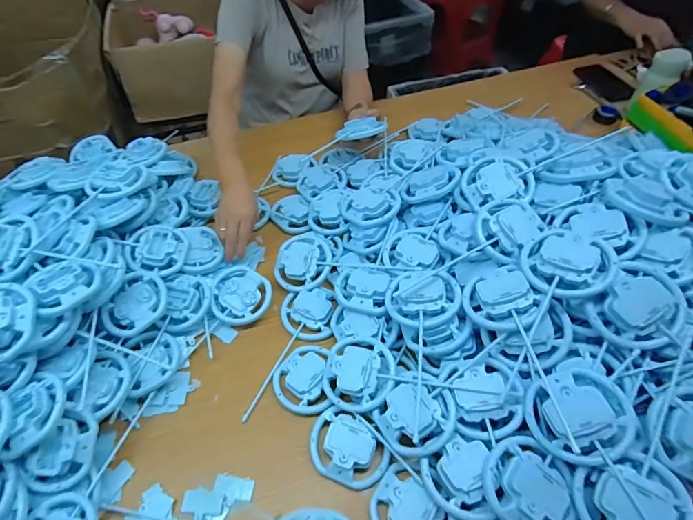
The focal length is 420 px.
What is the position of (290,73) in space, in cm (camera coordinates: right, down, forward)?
(-14.7, -47.9, 106.0)

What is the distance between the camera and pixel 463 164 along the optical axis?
2.558 feet

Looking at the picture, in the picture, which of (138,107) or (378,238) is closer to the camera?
(378,238)

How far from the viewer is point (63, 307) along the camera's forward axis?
1.734 feet

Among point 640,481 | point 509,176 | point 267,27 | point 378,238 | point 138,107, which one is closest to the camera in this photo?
point 640,481

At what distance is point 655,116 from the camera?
3.209ft

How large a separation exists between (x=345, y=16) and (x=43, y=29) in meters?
1.339

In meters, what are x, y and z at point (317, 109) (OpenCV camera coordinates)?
(-0.089, -0.443, 1.222)

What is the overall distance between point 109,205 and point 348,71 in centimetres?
74.9

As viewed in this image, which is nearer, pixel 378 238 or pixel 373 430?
pixel 373 430

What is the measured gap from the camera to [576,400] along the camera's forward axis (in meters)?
0.507

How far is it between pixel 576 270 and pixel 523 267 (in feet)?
0.199

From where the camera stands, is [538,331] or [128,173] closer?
[538,331]

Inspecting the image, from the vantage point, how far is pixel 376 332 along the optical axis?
63.3 cm

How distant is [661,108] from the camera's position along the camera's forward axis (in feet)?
3.098

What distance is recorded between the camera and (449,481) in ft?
1.639

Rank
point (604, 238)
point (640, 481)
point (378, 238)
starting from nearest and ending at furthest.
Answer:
point (640, 481) → point (604, 238) → point (378, 238)

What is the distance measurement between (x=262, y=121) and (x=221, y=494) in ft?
3.165

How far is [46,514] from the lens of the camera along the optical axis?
0.475 metres

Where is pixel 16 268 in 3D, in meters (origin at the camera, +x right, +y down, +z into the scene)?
(-0.491, 0.013, 0.570)

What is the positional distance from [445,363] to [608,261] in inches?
9.52

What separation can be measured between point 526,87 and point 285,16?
743mm

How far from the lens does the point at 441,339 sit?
24.01 inches
